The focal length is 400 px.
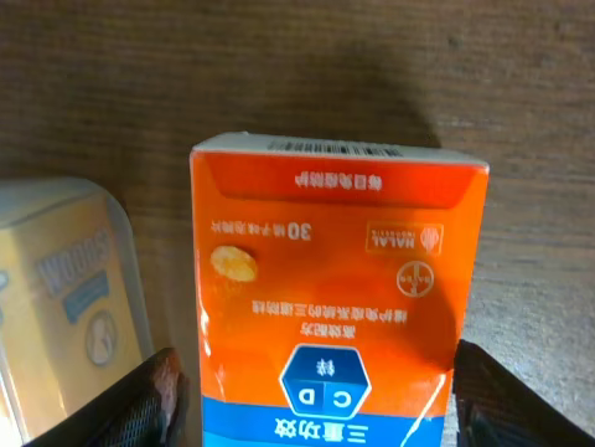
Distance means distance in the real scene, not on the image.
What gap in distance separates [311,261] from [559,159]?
0.285ft

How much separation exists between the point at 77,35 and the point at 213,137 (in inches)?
2.12

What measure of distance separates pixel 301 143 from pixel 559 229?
0.089m

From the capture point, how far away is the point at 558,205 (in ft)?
0.414

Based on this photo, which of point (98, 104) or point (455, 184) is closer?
point (455, 184)

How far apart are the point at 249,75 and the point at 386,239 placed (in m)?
0.067

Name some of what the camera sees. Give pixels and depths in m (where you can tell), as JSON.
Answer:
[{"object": "orange box", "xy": [336, 311], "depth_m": 0.098}, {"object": "bin", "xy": [20, 205]}]

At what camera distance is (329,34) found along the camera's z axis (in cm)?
11.8

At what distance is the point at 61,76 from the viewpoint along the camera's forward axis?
4.97 inches

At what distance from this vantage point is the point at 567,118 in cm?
11.9

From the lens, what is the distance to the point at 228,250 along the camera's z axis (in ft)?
0.317

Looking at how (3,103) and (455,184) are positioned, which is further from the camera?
(3,103)

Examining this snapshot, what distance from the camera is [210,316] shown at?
3.99 inches

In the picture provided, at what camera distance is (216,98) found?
0.125 m

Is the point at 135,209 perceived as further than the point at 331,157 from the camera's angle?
Yes

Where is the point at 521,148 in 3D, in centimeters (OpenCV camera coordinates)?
(6.9, -2.3, 12.2)

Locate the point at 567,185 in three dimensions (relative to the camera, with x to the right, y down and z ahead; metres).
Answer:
(0.085, -0.012, 0.124)

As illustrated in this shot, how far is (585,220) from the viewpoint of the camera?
0.415 ft
